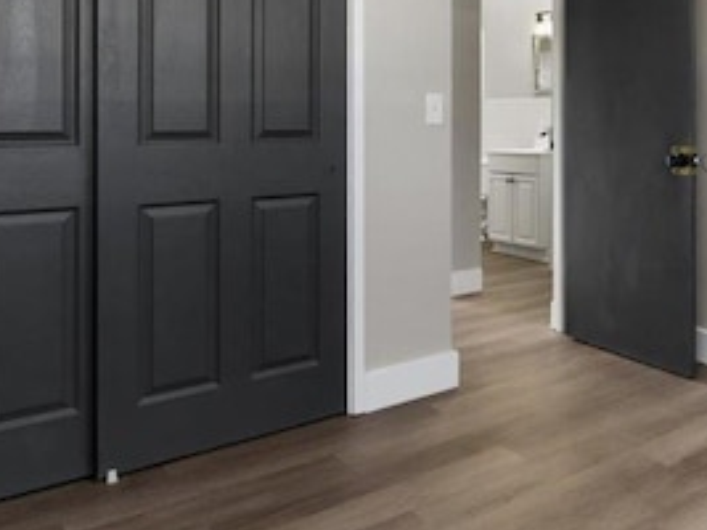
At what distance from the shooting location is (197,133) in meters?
2.63

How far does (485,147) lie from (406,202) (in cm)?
434

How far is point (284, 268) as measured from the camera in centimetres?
286

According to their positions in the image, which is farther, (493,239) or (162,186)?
(493,239)

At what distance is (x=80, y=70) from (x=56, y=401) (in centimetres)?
99

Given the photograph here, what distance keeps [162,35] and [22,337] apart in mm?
984

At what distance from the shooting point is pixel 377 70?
2.89 m

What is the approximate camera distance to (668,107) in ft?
10.5

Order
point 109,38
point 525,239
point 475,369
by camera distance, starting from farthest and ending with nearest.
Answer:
point 525,239, point 475,369, point 109,38

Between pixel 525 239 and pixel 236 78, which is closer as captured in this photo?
pixel 236 78

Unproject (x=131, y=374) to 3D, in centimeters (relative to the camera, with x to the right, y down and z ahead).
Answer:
(-66, 32, 264)

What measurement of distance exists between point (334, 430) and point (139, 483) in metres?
0.66

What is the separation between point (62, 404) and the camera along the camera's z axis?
102 inches

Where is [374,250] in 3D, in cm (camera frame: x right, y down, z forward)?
(9, -7, 301)

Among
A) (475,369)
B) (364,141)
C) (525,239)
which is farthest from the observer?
(525,239)

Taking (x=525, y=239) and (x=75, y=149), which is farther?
(x=525, y=239)

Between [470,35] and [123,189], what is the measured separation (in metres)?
3.10

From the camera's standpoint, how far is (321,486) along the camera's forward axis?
8.31 feet

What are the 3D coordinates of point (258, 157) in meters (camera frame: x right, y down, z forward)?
(-0.32, -0.38, 2.74)

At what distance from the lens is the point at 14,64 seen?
236 cm

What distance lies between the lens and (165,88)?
2557 mm

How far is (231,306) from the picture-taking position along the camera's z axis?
9.13 feet

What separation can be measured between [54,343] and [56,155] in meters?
0.56
